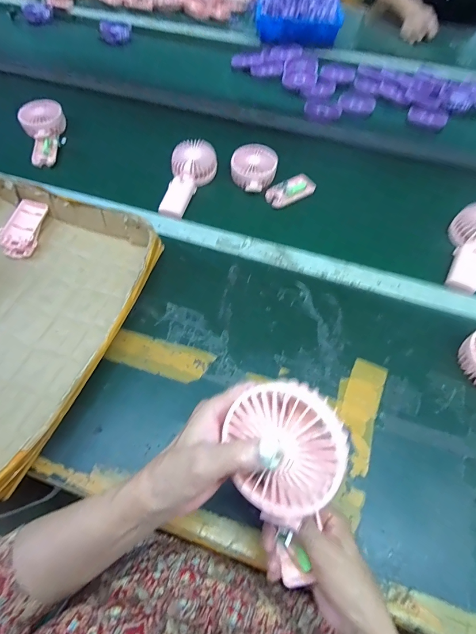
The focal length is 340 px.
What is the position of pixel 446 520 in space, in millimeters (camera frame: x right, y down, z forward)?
(234, 229, 400)

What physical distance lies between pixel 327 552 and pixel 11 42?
5.417 ft

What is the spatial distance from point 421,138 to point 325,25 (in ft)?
1.67

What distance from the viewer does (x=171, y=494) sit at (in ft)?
0.82

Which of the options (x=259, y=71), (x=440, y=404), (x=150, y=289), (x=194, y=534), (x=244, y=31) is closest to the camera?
(x=194, y=534)

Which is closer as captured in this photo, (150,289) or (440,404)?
(440,404)

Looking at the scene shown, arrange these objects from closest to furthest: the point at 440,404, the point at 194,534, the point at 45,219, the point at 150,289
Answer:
the point at 194,534
the point at 440,404
the point at 150,289
the point at 45,219

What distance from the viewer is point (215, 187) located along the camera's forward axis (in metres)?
0.71

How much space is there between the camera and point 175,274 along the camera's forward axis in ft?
1.84

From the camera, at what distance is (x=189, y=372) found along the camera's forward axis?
477mm

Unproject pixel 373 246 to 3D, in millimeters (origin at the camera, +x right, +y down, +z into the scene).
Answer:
(310, -163, 790)

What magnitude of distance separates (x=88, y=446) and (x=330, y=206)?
2.239ft

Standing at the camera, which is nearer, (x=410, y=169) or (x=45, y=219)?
(x=45, y=219)

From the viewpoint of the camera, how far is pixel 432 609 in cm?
35.7

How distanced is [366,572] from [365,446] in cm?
15.8

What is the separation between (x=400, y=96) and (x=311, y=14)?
39.4 centimetres

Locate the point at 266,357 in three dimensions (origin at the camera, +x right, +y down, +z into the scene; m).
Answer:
(0.040, 0.056, 0.490)

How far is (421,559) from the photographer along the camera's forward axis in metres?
0.38

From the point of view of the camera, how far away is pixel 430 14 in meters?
1.09

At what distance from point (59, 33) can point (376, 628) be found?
65.19 inches

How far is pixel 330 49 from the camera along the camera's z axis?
1.01m

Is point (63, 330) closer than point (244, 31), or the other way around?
point (63, 330)

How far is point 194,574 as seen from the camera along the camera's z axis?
0.36m
